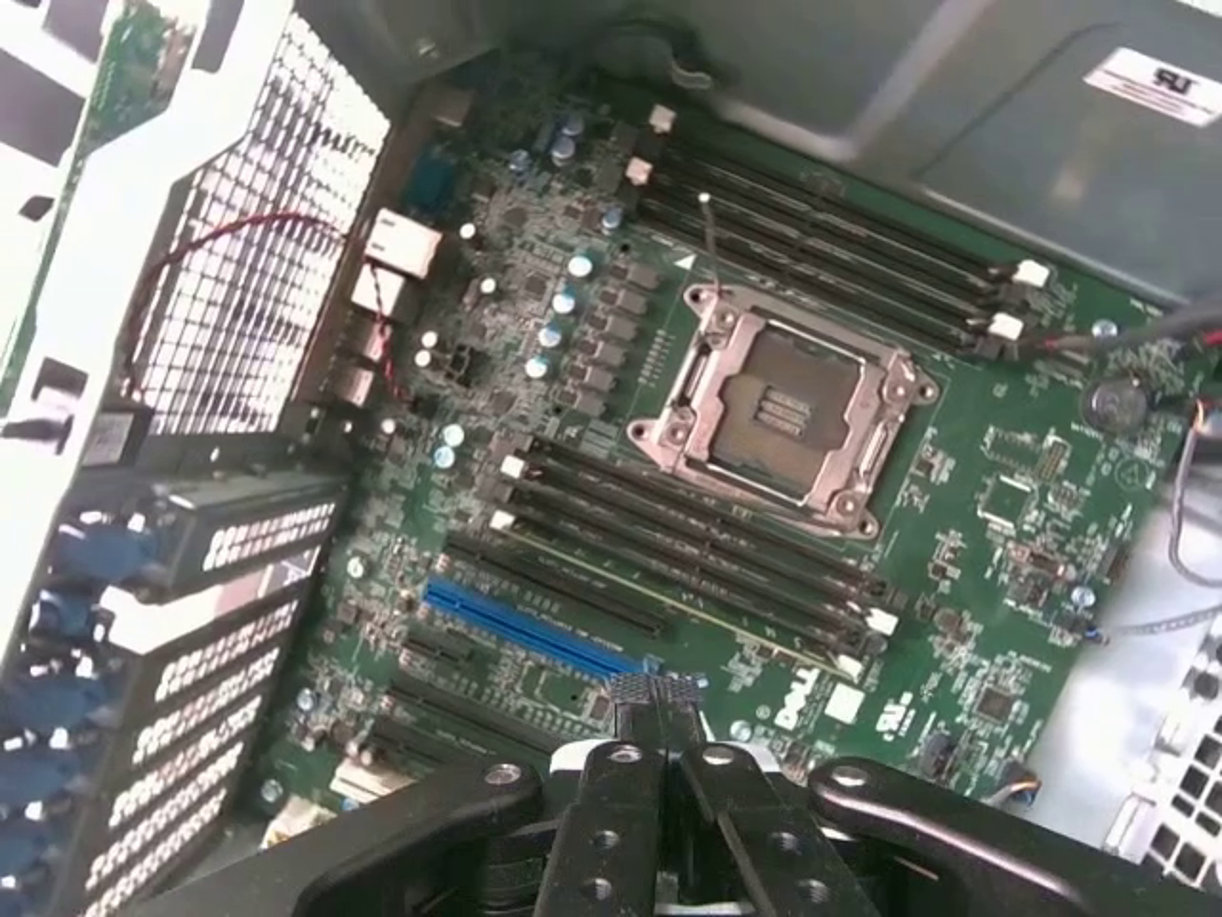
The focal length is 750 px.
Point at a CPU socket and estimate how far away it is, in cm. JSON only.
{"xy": [787, 405], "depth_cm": 28.8}
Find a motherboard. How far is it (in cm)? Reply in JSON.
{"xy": [718, 421], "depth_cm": 28.7}
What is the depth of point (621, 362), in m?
0.286
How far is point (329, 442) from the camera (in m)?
0.292
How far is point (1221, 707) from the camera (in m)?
0.296
